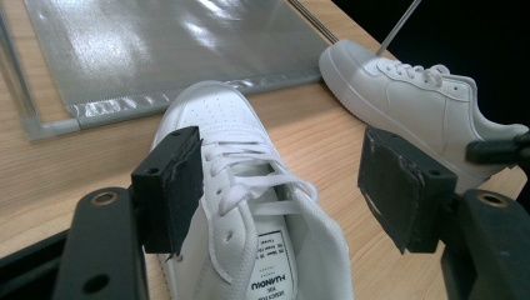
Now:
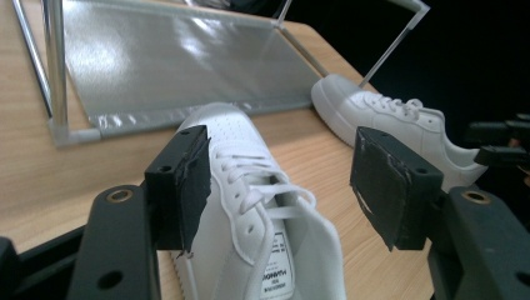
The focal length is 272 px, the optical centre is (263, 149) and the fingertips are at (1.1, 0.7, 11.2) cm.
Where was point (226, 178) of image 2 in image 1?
[209, 169]
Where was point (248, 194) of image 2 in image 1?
[230, 190]
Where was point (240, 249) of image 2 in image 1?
[216, 260]
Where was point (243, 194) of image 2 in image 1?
[225, 190]
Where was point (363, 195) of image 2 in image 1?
[371, 197]
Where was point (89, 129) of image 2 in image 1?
[66, 119]
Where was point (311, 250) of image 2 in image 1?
[313, 251]
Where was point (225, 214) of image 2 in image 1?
[204, 215]
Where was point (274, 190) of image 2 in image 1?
[266, 182]
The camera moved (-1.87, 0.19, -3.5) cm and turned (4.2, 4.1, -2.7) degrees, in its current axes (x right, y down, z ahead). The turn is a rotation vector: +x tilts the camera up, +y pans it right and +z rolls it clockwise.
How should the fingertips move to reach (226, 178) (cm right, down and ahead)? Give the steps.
In image 1: (209, 169)
Lens distortion: small
Without the rotation = (209, 169) rotated by (-4.2, -4.1, 2.7) degrees = (187, 187)
Parallax in x = 187 - 226 = -39 px
Pixels from centre = 187 - 263 = -76 px
Depth = (focal length * move right - pixels from centre * move ahead) / parallax = (272 * (-1.87) - (-76) * (-3.5)) / (-39) = (-508.64 - 266) / (-39) = -774.64 / (-39) = 19.9 cm
Right of the camera = (x - centre x) * depth / focal length = (226 - 263) * 19.9 / 272 = -2.7 cm
Down from the camera = (y - centre y) * depth / focal length = (178 - 149) * 19.9 / 272 = 2.1 cm
Offset = (right, down, depth) - fingertips = (-2.7, 2.1, 19.9) - (1.1, 0.7, 11.2) = (-3.8, 1.4, 8.7) cm
Between the fingers? no
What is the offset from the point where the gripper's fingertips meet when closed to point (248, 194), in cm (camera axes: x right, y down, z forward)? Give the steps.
In image 1: (230, 190)
Lens distortion: small
Without the rotation = (230, 190) rotated by (-4.2, -4.1, 2.7) degrees = (207, 209)
Parallax in x = 207 - 248 = -41 px
Pixels from centre = 207 - 263 = -56 px
Depth = (focal length * move right - pixels from centre * move ahead) / parallax = (272 * (-1.87) - (-56) * (-3.5)) / (-41) = (-508.64 - 196) / (-41) = -704.64 / (-41) = 17.2 cm
Right of the camera = (x - centre x) * depth / focal length = (248 - 263) * 17.2 / 272 = -0.9 cm
Down from the camera = (y - centre y) * depth / focal length = (194 - 149) * 17.2 / 272 = 2.8 cm
Offset = (right, down, depth) - fingertips = (-0.9, 2.8, 17.2) - (1.1, 0.7, 11.2) = (-2.0, 2.1, 6.0) cm
Between the fingers? no
